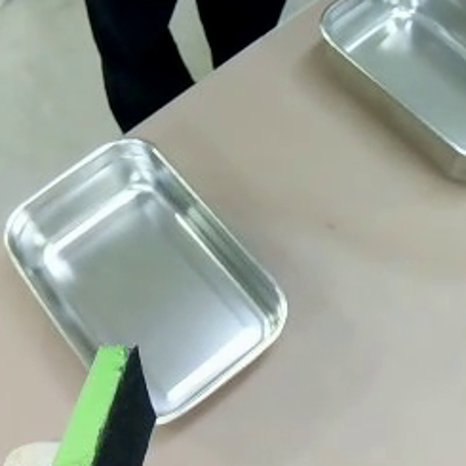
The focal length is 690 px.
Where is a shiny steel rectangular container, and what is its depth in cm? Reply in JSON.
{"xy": [130, 263], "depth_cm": 49.6}
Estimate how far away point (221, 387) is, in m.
0.460
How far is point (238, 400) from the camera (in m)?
0.454
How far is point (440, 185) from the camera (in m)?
0.532
